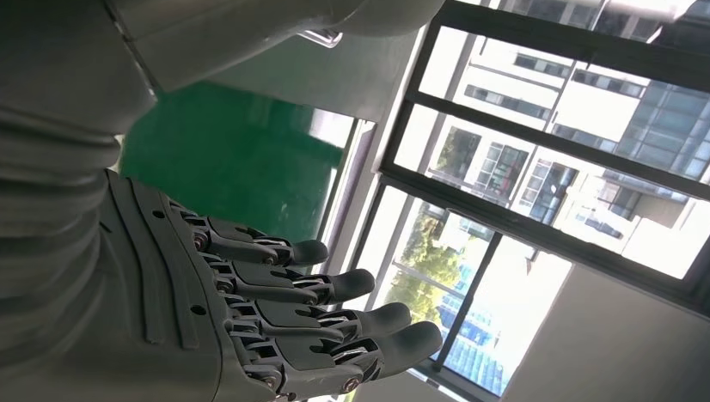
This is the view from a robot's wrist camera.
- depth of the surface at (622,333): 2.04 metres
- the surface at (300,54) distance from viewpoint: 0.48 metres
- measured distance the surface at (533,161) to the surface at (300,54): 2.19 metres
